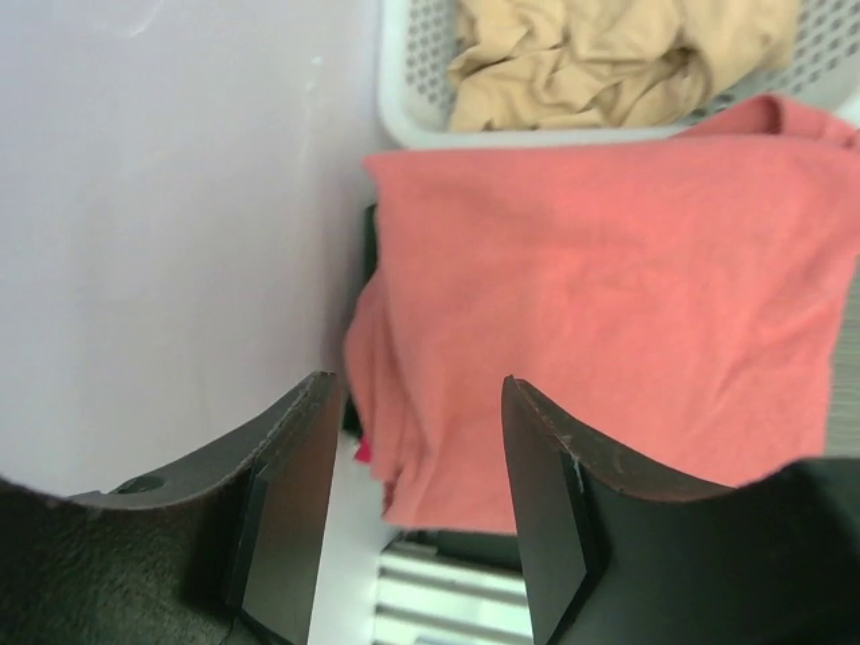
Input: tcp to the cloth at (544, 63) along the approach axis, how far
Output: 26.8 cm
Input: Must the end effector translate rightward to align with the cloth at (544, 63)? Yes or no?
Output: Yes
